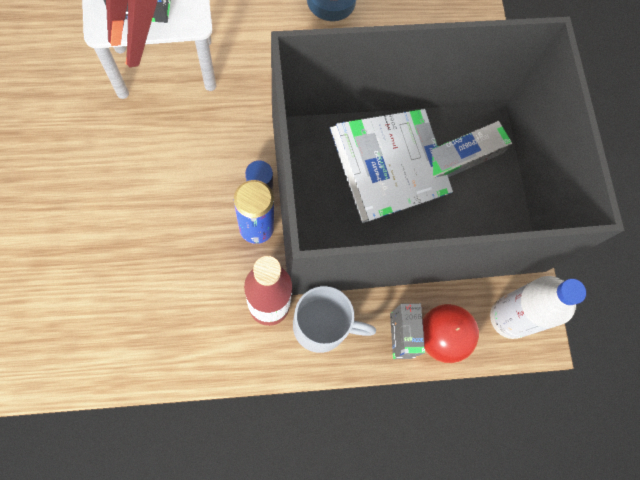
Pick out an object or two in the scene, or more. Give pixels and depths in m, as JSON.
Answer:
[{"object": "mug", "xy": [326, 320], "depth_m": 0.886}, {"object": "can", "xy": [255, 211], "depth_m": 0.789}]

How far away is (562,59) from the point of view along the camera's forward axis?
817 millimetres

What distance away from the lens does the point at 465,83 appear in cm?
93.2

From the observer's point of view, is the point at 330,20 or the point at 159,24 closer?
the point at 159,24

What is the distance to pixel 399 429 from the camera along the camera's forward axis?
162.2cm

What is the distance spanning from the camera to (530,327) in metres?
0.808

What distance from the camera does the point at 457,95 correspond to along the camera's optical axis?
0.967 m

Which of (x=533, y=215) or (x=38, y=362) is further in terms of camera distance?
(x=533, y=215)

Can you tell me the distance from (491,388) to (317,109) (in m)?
1.056

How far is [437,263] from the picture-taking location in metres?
0.792

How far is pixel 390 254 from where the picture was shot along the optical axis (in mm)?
715

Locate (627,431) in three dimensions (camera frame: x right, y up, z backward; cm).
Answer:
(84.9, -52.9, -166.3)

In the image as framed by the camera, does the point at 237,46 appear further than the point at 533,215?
Yes

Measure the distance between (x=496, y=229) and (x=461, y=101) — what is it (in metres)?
0.219

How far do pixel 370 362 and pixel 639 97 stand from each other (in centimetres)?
159.2

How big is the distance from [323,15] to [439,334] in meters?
0.567

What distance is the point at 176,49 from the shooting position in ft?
3.275

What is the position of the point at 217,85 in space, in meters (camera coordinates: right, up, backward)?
(-0.168, 0.253, -0.985)
